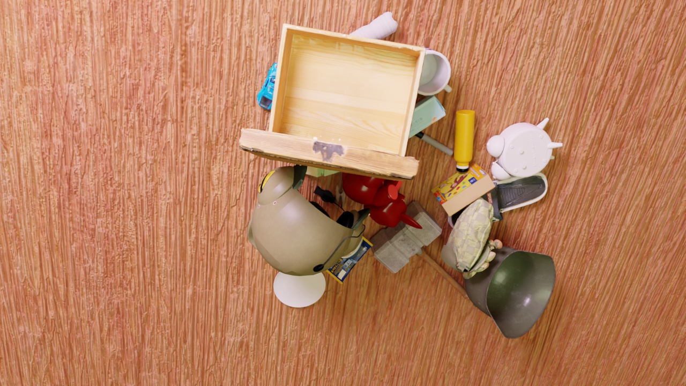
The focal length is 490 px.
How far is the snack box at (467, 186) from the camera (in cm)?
118.3
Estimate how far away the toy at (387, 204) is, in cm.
113.2
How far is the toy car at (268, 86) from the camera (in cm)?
106.6
